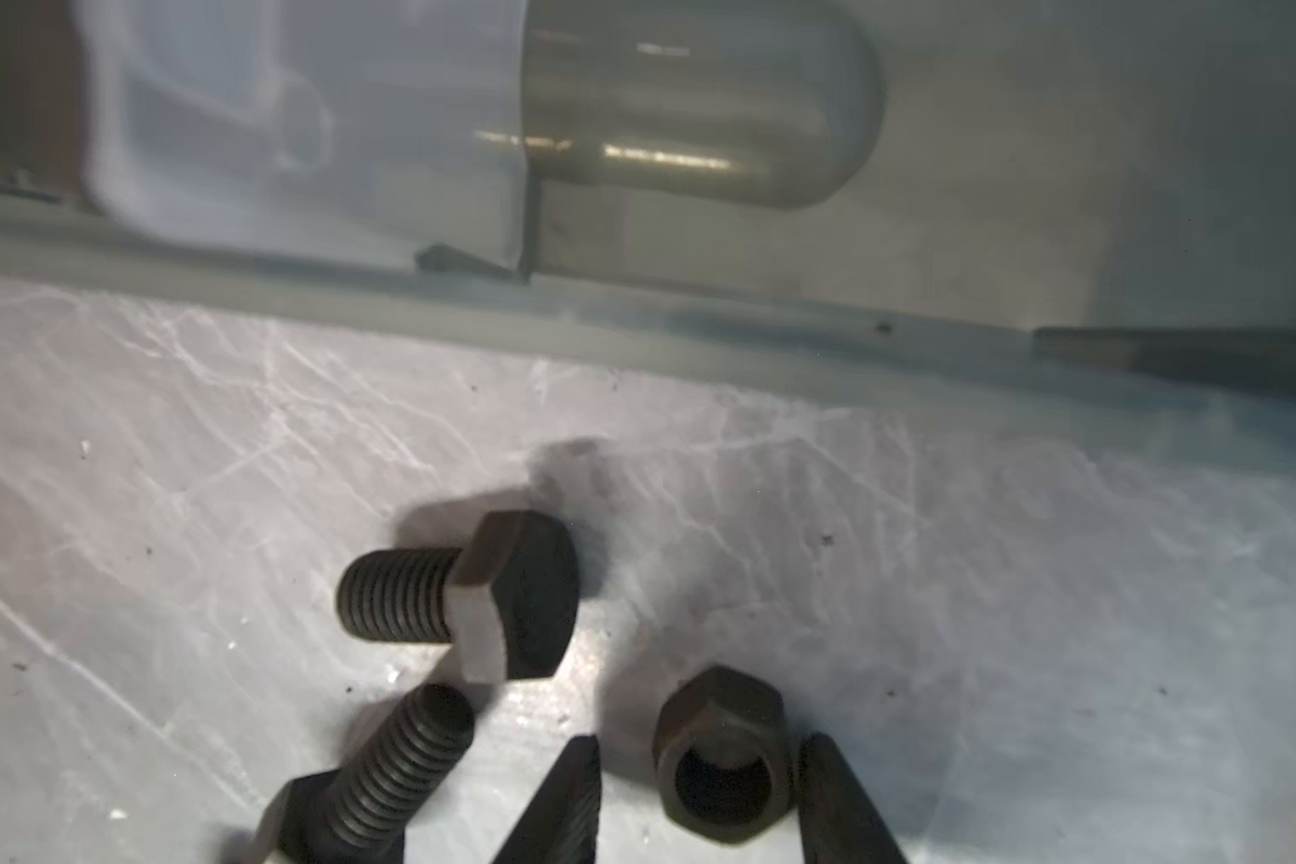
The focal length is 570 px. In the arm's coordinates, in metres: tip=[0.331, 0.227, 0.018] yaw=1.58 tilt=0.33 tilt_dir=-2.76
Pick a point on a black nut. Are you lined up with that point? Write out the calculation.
Black nut: at (721, 761)
Spot straight below the gripper: (691, 765)
Offset right in the image ≈ 0.005 m
Offset up in the image ≈ 0.003 m
Image right, in the arm's axes = (cos(yaw), sin(yaw)) = (cos(1.58), sin(1.58)) = (-0.009, 1.000)
Image up, in the arm's axes = (-sin(yaw), cos(yaw)) = (-1.000, -0.009)
Move = offset right × image right + offset up × image up = 0.005 × (-0.009, 1.000) + 0.003 × (-1.000, -0.009) = (-0.003, 0.005) m
Target = tip + move = (0.331, 0.227) + (-0.003, 0.005) = (0.328, 0.232) m
Length of the move = √((-0.003)² + 0.005²) = 0.006 m
Lined up (within 0.02 m)? 0.006 < 0.02, so yes
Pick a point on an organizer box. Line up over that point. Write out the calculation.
Organizer box: at (783, 315)
Spot straight below the gripper: (691, 765)
Offset right in the image ≈ 0.014 m
Offset up in the image ≈ 0.069 m
Image right, in the arm's axes = (cos(yaw), sin(yaw)) = (cos(1.58), sin(1.58)) = (-0.009, 1.000)
Image up, in the arm's axes = (-sin(yaw), cos(yaw)) = (-1.000, -0.009)
Move = offset right × image right + offset up × image up = 0.014 × (-0.009, 1.000) + 0.069 × (-1.000, -0.009) = (-0.069, 0.013) m
Target = tip + move = (0.331, 0.227) + (-0.069, 0.013) = (0.262, 0.240) m
Length of the move = √((-0.069)² + 0.013²) = 0.070 m
Lined up before the move (within 0.02 m)? 0.070 ≥ 0.02, so no
